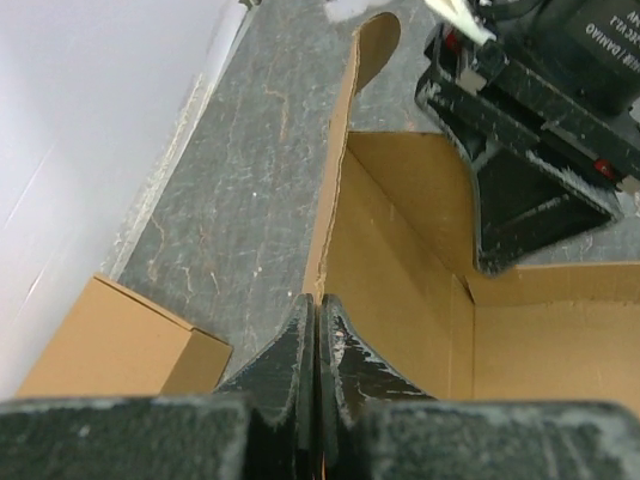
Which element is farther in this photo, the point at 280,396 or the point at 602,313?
the point at 602,313

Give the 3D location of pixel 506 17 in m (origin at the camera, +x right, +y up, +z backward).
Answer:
(0.072, 0.086, -0.179)

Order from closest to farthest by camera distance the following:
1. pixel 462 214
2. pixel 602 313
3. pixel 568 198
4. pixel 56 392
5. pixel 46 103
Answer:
1. pixel 568 198
2. pixel 462 214
3. pixel 602 313
4. pixel 56 392
5. pixel 46 103

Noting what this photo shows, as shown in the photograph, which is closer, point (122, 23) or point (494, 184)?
point (494, 184)

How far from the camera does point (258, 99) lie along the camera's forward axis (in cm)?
65.8

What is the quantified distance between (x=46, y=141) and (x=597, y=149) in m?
0.545

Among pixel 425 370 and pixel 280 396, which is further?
pixel 425 370

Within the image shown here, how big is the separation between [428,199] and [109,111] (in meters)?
0.485

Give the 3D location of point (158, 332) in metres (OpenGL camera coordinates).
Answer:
(-0.157, -0.089, -0.451)

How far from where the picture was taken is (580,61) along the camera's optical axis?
168 mm

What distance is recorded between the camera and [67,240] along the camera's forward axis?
1.803 feet

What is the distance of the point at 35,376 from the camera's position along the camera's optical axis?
0.492 m

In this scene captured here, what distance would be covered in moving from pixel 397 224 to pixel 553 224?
3.20 inches

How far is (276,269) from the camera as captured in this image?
0.507 metres

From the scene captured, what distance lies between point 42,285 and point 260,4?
558 millimetres

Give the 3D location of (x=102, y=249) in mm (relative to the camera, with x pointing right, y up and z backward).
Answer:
(-275, -12, -588)

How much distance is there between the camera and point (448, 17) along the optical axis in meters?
0.170

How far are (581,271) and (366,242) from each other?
193 mm

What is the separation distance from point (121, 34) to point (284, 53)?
22.1cm

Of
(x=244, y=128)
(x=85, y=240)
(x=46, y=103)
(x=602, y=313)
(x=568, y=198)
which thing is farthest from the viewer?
(x=244, y=128)

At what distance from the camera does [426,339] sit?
0.950 ft

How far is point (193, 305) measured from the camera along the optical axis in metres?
0.532

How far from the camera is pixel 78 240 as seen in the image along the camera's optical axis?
1.836 ft
